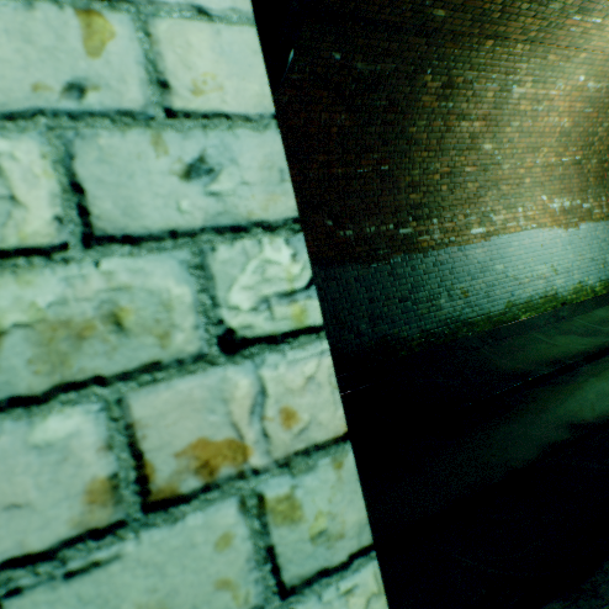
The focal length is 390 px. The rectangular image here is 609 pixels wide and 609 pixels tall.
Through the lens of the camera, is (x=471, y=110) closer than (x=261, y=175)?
No

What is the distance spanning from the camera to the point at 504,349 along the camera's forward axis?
21.0 feet

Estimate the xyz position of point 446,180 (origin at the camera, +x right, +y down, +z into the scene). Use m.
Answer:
(2.52, -2.18, 6.75)

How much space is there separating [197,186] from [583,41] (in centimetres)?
795

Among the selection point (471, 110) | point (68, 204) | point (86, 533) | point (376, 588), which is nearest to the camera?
point (86, 533)

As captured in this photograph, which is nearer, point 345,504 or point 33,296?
point 33,296

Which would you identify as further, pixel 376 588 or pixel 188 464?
pixel 376 588

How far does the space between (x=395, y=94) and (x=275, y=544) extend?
250 inches

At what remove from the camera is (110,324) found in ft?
0.92

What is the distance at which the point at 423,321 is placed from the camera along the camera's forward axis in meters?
6.38

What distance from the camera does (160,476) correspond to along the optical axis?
28cm

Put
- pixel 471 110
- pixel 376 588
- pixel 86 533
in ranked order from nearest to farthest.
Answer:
pixel 86 533, pixel 376 588, pixel 471 110

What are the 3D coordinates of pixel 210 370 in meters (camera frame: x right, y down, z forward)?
(-0.07, 0.05, 0.30)

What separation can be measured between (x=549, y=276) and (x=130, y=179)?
29.2 ft

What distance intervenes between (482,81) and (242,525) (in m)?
7.36

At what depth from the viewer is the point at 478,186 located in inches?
278

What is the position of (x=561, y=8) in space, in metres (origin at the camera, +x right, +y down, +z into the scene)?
(3.35, -3.85, 4.87)

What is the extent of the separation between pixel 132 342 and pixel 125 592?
0.16 m

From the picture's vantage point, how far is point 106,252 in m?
0.29

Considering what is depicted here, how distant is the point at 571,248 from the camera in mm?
7939

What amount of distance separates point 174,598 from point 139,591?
0.02 m

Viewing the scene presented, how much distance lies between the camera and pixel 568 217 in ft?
26.3

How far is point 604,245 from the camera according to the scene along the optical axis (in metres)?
8.36
